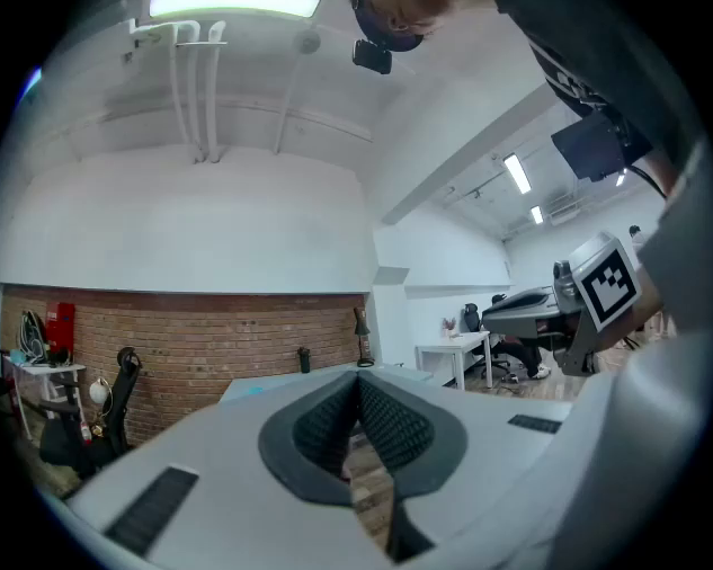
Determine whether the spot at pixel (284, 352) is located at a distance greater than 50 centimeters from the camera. yes
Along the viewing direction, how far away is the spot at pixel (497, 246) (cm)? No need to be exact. 382
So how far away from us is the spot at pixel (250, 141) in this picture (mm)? 1292
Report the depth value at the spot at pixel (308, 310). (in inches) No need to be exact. 57
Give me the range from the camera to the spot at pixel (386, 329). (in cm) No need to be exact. 156
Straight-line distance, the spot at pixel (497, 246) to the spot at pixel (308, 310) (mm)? 5042
